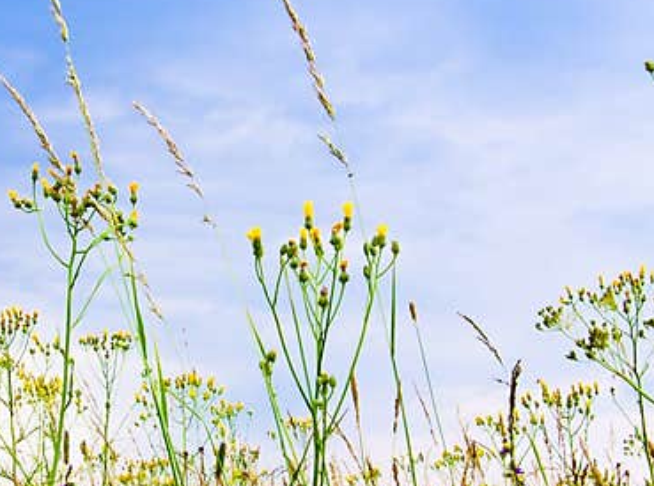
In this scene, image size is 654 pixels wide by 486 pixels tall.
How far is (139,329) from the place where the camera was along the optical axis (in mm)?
3127

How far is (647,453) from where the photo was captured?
12.9 feet

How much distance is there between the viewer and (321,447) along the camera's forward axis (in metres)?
2.75

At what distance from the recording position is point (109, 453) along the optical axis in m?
4.74

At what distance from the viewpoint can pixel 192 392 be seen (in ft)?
15.3

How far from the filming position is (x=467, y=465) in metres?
4.03

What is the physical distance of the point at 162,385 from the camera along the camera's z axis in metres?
2.98
